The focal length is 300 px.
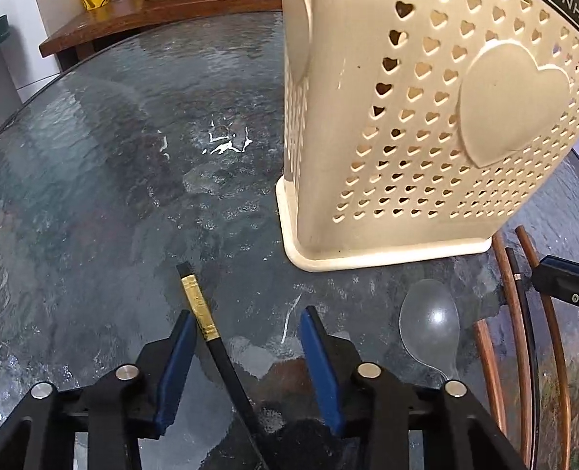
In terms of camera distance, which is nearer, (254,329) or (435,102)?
(435,102)

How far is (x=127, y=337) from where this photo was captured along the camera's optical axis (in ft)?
0.382

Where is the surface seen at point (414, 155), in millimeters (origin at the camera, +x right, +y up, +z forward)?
(39, 24, 85)

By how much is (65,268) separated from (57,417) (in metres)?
0.108

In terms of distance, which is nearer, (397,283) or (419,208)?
(419,208)

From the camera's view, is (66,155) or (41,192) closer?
(41,192)

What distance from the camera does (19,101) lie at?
20.44 inches

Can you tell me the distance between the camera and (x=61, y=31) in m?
0.440

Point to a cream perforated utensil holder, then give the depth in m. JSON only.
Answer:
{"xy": [434, 115], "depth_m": 0.071}

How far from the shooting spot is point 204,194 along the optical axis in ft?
0.548

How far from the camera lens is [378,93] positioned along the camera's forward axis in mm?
67

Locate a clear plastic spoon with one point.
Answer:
(430, 330)

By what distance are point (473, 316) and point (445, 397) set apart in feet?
0.303

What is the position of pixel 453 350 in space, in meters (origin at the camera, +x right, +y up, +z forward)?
(0.084, -0.056, 0.126)

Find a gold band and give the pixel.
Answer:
(198,307)

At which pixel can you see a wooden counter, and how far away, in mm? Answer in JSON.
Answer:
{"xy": [163, 13], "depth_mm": 459}

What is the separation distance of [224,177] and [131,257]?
2.85 inches

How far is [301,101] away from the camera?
0.096m

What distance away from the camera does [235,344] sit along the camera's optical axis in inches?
4.79

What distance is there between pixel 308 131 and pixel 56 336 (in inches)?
5.80

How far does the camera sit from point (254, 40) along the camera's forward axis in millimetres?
316
